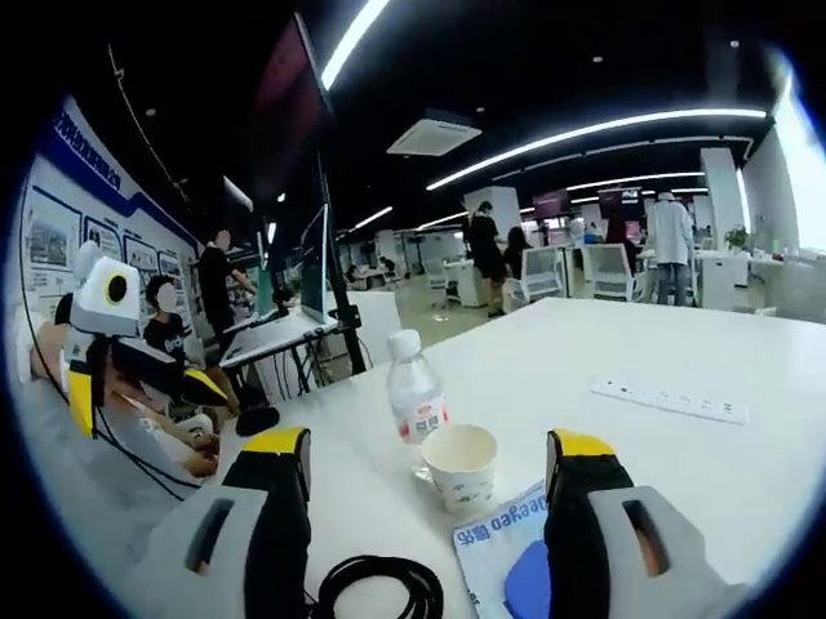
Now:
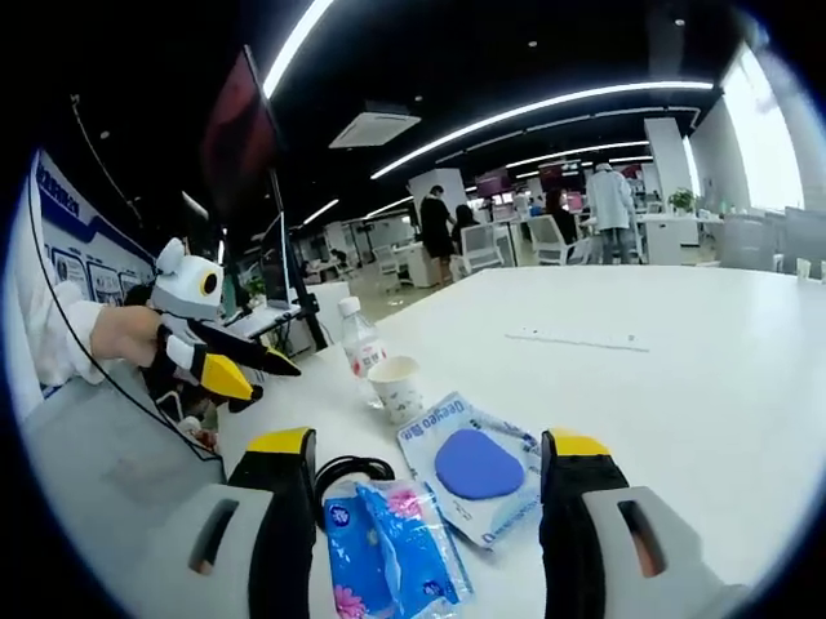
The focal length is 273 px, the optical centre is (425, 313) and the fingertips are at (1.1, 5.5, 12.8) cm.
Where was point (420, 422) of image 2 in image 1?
[487, 522]
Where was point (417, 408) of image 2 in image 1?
[485, 498]
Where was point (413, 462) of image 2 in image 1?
[473, 581]
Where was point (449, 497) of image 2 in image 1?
out of view
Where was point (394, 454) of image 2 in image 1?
[446, 561]
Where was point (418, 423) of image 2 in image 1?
[485, 523]
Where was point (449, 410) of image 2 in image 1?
[530, 508]
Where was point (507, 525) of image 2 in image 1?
out of view
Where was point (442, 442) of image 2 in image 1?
[516, 557]
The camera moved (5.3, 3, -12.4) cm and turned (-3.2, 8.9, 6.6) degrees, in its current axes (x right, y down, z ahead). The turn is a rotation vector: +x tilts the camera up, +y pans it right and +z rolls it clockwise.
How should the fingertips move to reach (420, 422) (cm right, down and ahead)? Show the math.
Match in image 1: (487, 522)
Lens distortion: too large to triangulate
Estimated depth ≈ 32.9 cm
Right of the camera ≈ -0.7 cm
Down from the camera ≈ 13.9 cm
From the fingertips = (right, down, depth) - fingertips = (-0.7, 13.9, 32.9) - (1.1, 5.5, 12.8) = (-1.8, 8.4, 20.1) cm
Between the fingers? no
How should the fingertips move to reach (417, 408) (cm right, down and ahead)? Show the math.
Match in image 1: (485, 498)
Lens distortion: too large to triangulate
Estimated depth ≈ 35.0 cm
Right of the camera ≈ -1.1 cm
Down from the camera ≈ 12.6 cm
From the fingertips = (right, down, depth) - fingertips = (-1.1, 12.6, 35.0) - (1.1, 5.5, 12.8) = (-2.2, 7.1, 22.2) cm
Between the fingers? no
